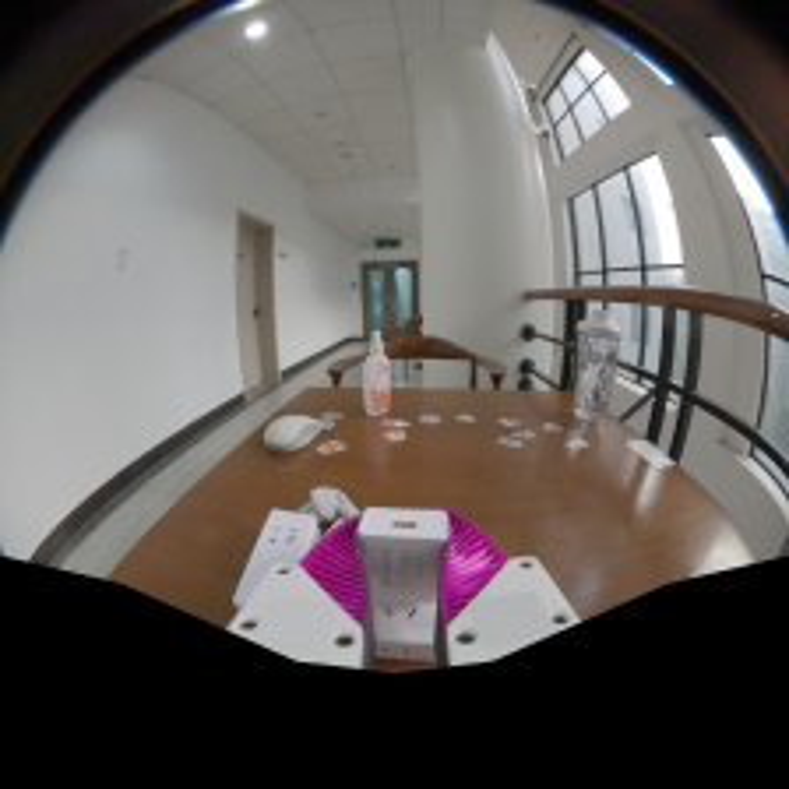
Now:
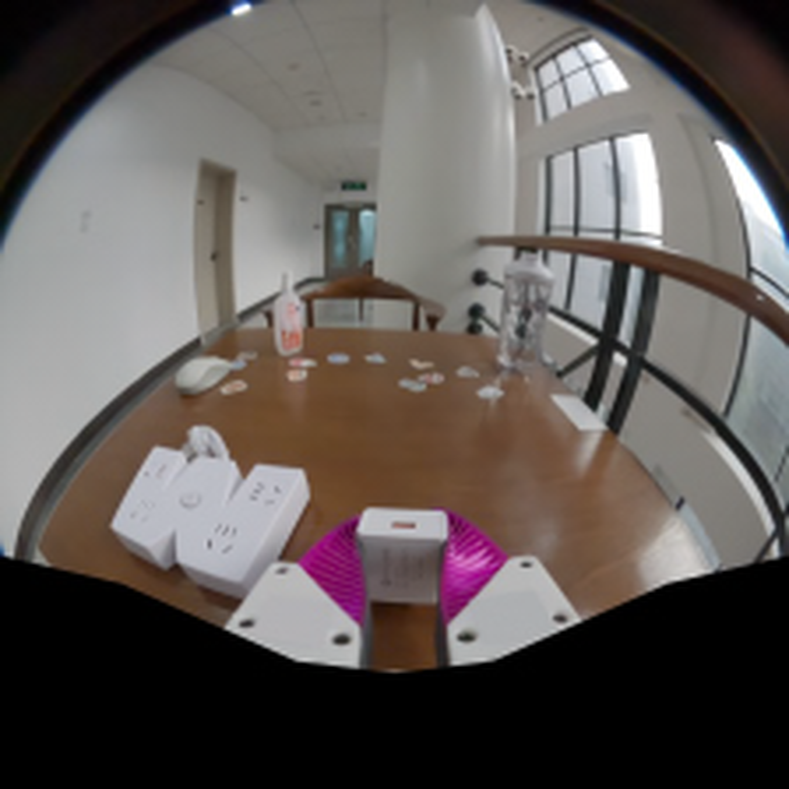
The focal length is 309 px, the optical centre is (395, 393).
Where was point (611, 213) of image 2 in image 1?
[635, 249]
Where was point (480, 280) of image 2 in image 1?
[529, 335]
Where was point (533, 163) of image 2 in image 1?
[557, 207]
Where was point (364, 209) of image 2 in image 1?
[399, 268]
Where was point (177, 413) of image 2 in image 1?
[269, 471]
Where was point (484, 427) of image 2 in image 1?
[582, 476]
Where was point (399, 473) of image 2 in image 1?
[528, 523]
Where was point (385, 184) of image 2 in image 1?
[430, 242]
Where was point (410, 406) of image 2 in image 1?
[515, 462]
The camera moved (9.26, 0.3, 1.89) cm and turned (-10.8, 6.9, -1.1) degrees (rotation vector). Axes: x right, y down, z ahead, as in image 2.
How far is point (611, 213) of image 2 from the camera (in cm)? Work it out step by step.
Match in image 1: (635, 249)
Lens distortion: too large to triangulate
Depth by eye ≈ 335.2 cm
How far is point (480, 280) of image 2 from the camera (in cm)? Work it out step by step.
Match in image 1: (529, 335)
Lens distortion: too large to triangulate
Depth by eye ≈ 146.2 cm
